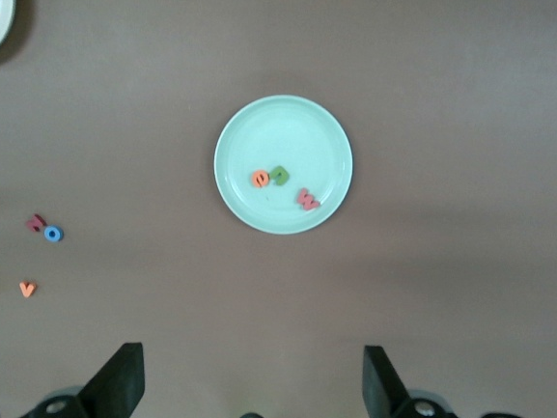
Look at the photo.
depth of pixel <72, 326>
Approximately 25.2 in.

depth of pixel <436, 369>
Approximately 25.2 in.

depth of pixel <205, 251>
Approximately 23.6 in.

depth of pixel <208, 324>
Approximately 24.9 in.

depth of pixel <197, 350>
Approximately 25.4 in.

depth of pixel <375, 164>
Approximately 22.0 in.

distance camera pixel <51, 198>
Approximately 23.0 in.

